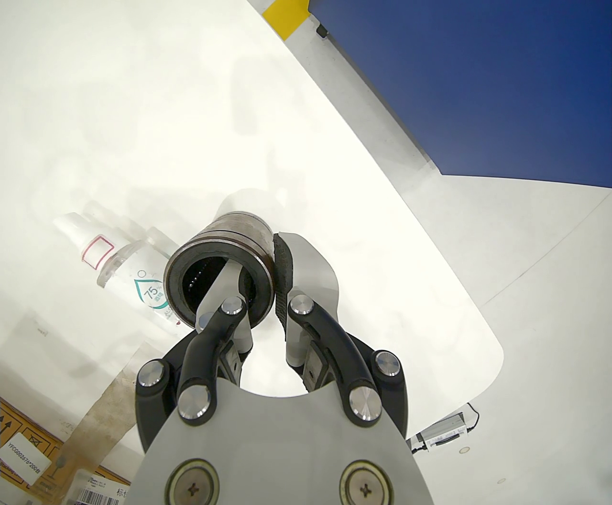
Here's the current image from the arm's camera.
Along the optical axis, what's the offset from the metal bearing near 225,238 to point 217,86?
A) 24 mm B) 16 mm C) 54 mm D) 36 mm
=> D) 36 mm
Between point 120,139 and point 496,159, which is nearer the lens?
A) point 120,139 B) point 496,159
=> A) point 120,139
Please verify whether the lens is less than 200 mm from point 128,199.
A) Yes B) No
=> A) Yes
Point 114,258 or point 217,154, which one's closer?
A) point 114,258 B) point 217,154
=> A) point 114,258
